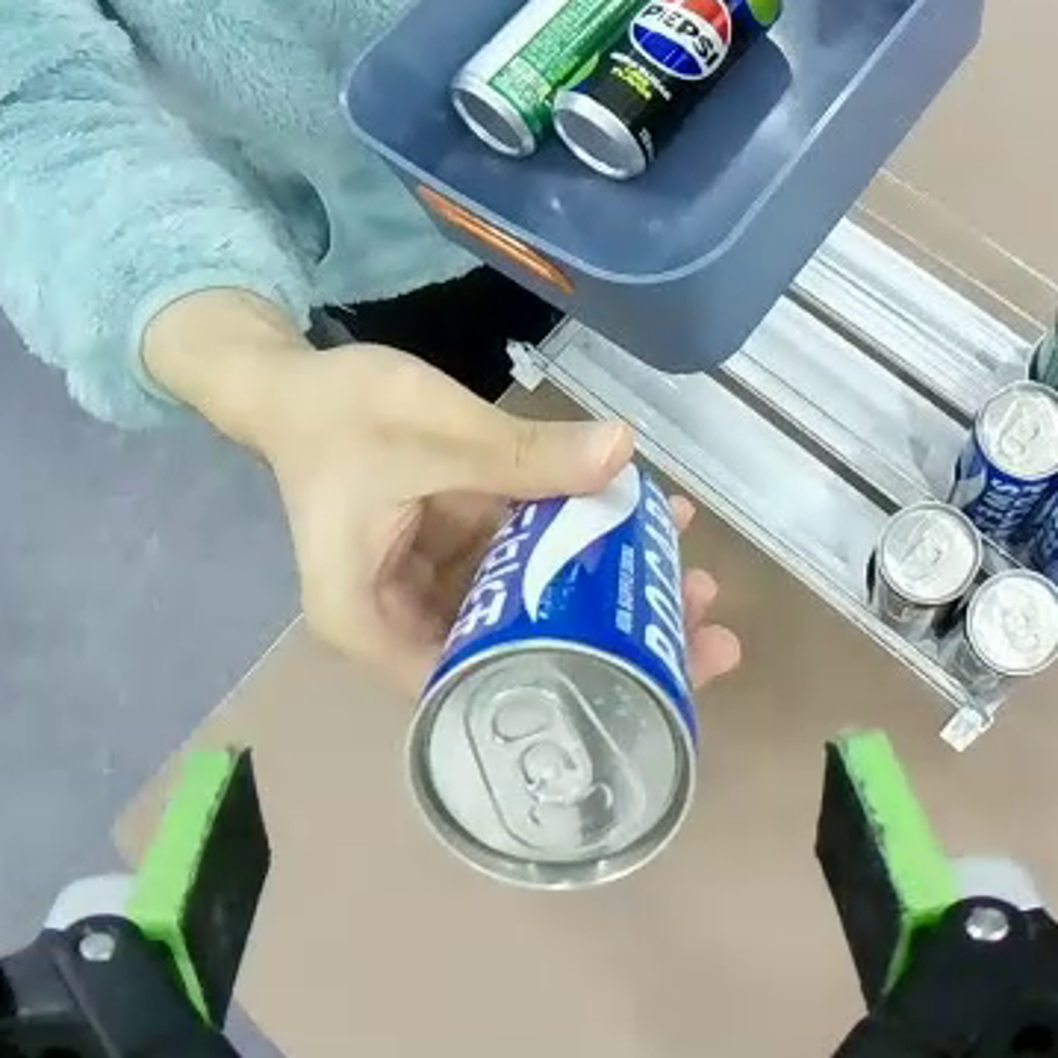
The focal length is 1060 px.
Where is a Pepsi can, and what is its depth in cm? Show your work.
Position in the image: (699, 25)
Opposite edges: (631, 25), (706, 95)
Apparent size = √((706 - 631)² + (95 - 25)²) = 103 px
Physical size ≈ 4.6 cm
Depth = focal length × physical size / apparent size = 1060 × 4.6 / 103 = 47.3 cm
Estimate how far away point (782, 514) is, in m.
0.643
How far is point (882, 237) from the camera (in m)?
0.694
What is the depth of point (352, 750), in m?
0.660
